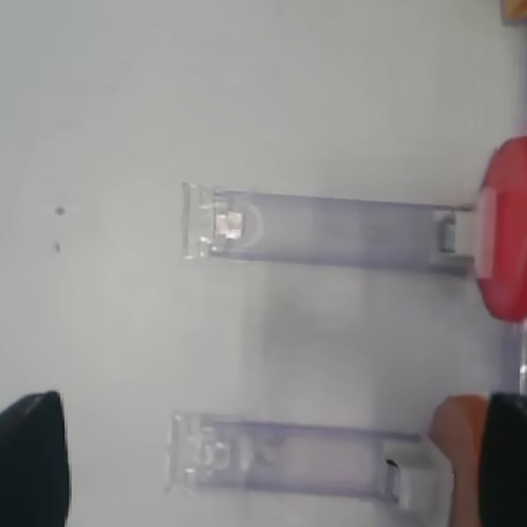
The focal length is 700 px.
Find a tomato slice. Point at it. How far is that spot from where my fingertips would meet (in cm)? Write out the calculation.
Where the fingertips would meet: at (274, 420), depth ≈ 12.1 cm
Tomato slice: at (521, 226), depth ≈ 29.3 cm
Forward = object depth − fingertip depth = 29.3 − 12.1 = 17.2 cm
Right of the fingertips ≈ 10.4 cm
Down from the fingertips ≈ -4.1 cm
Total distance = √(forward² + right² + down²) = √(17.2² + 10.4² + (-4.1)²) = 20.5 cm
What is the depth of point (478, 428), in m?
0.285
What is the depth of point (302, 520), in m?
0.358
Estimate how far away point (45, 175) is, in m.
0.360
